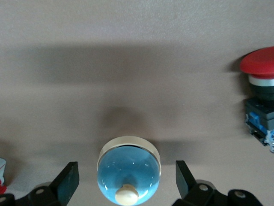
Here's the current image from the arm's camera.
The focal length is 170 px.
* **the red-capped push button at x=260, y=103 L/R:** right
